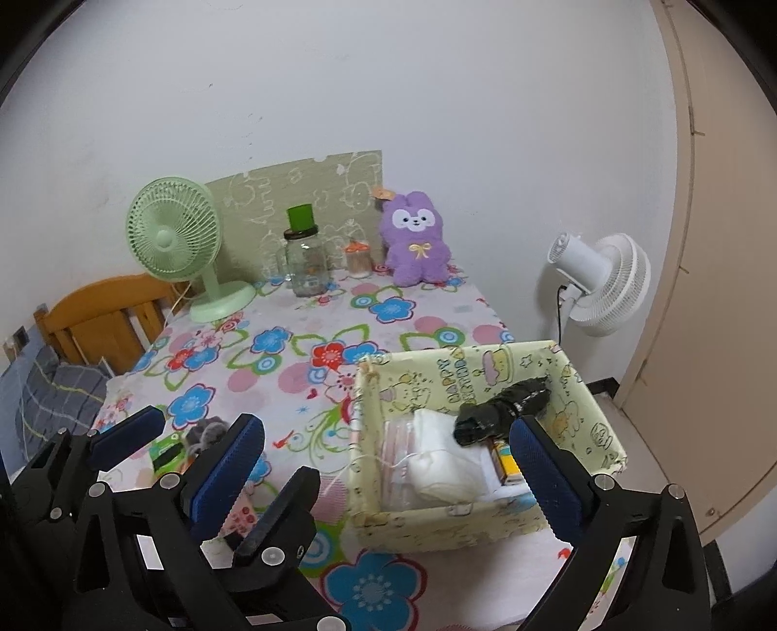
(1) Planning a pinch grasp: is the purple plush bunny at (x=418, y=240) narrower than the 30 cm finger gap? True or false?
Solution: True
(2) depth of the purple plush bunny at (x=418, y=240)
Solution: 59 cm
